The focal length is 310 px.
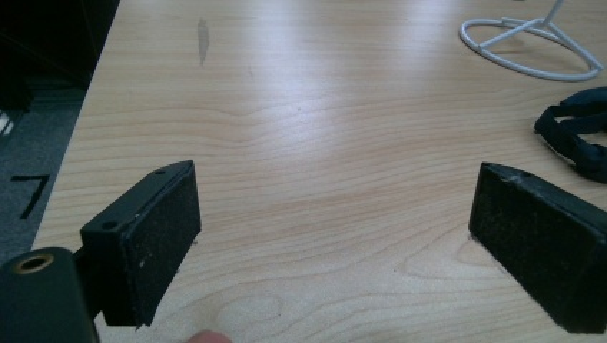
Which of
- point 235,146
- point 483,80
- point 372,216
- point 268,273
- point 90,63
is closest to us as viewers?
point 268,273

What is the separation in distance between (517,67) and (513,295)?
9.54 inches

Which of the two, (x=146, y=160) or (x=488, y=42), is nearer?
(x=146, y=160)

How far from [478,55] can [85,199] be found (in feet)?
1.132

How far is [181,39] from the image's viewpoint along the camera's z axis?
0.257 metres

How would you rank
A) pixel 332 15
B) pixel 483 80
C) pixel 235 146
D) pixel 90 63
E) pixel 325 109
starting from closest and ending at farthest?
1. pixel 235 146
2. pixel 325 109
3. pixel 483 80
4. pixel 332 15
5. pixel 90 63

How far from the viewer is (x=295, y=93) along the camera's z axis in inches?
8.61

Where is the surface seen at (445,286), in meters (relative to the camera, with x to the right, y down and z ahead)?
(0.060, 0.048, 0.130)

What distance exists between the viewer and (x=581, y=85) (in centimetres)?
28.4

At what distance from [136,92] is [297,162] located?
11.8cm

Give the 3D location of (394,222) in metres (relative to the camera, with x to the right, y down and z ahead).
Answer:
(0.044, 0.024, 0.150)

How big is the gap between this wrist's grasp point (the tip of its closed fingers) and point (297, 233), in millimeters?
36

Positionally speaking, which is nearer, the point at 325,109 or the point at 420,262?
the point at 420,262

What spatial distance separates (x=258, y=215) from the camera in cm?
14.5

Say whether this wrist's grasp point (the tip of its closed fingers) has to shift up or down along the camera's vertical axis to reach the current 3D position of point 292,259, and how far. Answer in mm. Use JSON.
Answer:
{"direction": "down", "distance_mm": 30}

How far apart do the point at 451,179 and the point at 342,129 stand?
0.230 feet

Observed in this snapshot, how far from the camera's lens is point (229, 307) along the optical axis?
114mm

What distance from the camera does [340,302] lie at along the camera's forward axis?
12.0 cm

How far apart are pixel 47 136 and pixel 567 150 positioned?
54.37 inches

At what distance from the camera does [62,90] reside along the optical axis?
4.123 feet

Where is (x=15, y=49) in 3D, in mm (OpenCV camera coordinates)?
(-923, -393, 990)

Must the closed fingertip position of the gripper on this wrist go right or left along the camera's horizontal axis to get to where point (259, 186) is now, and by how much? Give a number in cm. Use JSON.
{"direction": "left", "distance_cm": 3.2}

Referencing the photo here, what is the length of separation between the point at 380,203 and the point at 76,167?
5.96 inches

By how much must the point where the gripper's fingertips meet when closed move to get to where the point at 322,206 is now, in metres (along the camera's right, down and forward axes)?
(0.000, 0.010, 0.039)

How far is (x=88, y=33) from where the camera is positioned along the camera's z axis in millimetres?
1063

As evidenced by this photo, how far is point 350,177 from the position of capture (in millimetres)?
168

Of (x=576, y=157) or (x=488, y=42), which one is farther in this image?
(x=488, y=42)
